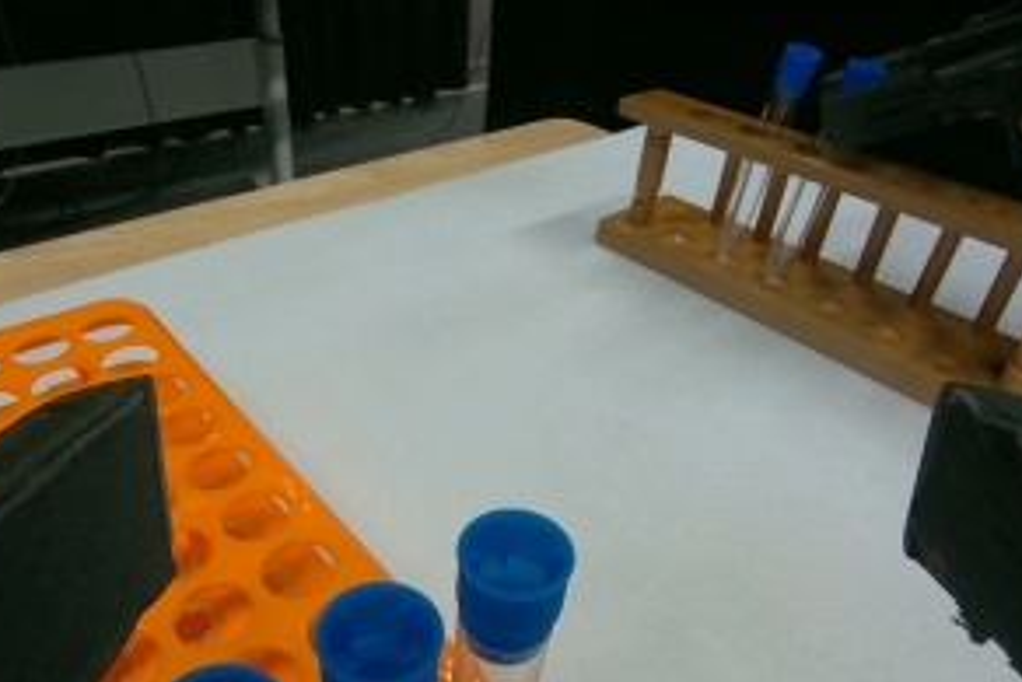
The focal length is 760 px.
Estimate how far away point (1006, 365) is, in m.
0.343
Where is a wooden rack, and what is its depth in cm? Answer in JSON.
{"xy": [922, 347], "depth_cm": 35.3}
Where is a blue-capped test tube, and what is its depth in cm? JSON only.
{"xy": [512, 550], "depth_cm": 11.0}
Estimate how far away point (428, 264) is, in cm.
42.2
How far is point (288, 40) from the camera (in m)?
2.216
